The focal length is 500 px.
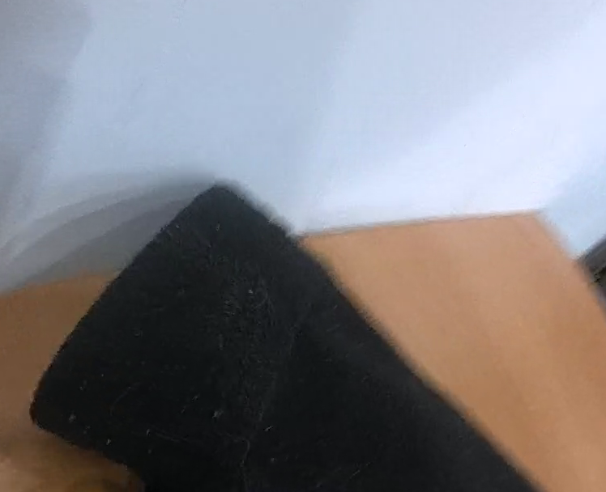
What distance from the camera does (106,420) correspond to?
98mm

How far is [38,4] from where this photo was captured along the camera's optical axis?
0.279 feet

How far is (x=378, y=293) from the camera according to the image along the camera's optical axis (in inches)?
8.11

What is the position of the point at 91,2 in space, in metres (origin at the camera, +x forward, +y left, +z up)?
(0.092, 0.041, 0.055)

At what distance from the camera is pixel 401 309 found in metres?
0.206

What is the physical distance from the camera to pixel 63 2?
0.088 metres

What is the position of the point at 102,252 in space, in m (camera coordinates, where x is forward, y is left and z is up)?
(0.148, 0.062, 0.000)

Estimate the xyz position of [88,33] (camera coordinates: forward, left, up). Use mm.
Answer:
(97, 44, 50)

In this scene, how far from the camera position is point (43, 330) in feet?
0.416

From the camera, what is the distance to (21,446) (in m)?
0.102

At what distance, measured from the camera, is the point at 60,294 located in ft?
0.450

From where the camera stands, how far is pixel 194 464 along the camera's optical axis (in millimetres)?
99
